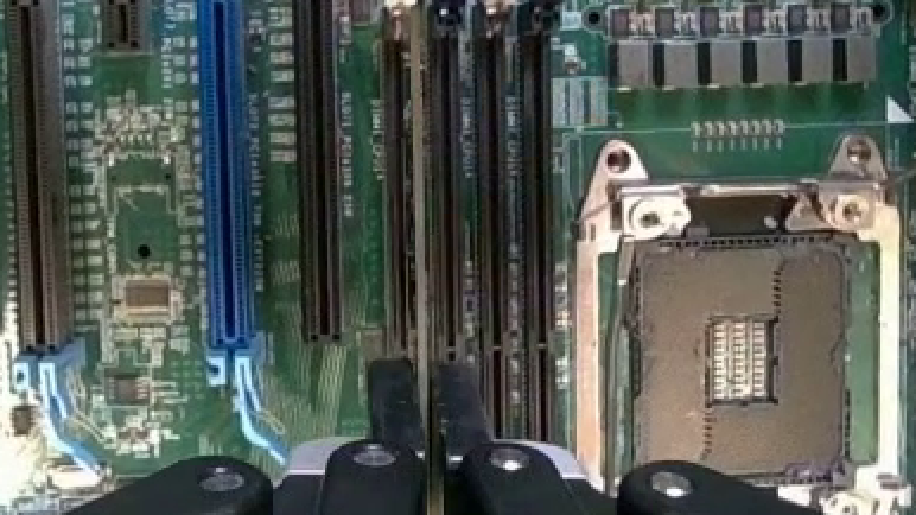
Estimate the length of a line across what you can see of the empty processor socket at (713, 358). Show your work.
Actual size ≈ 5.0 cm
Opposite edges: (634, 358), (843, 358)
Apparent size = 843 - 634 = 209 px
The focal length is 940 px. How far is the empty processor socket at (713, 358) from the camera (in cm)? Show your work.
Distance from the camera = focal length · actual size / apparent size = 940 · 5.0 / 209 = 22.5 cm
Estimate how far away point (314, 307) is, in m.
0.205
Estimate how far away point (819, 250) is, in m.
0.215
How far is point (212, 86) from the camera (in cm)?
20.2
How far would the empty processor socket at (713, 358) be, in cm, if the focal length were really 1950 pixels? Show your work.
Distance from the camera = focal length · actual size / apparent size = 1950 · 5.0 / 209 = 46.7 cm
